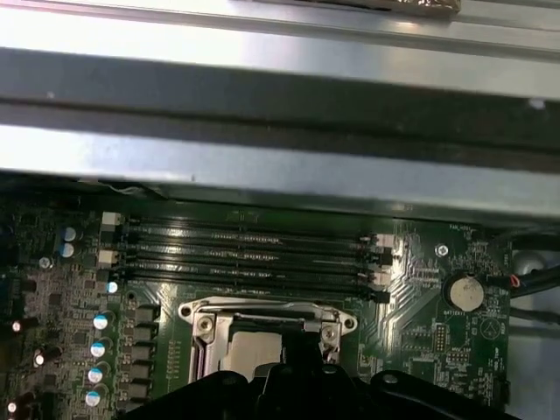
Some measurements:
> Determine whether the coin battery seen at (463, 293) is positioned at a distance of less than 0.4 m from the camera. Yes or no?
yes
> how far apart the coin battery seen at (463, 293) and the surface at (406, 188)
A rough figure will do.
Roughly 0.17 m.
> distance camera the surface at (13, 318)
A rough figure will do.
It's roughly 0.19 m from the lens.
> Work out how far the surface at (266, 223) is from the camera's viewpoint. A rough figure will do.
It's about 0.20 m away.
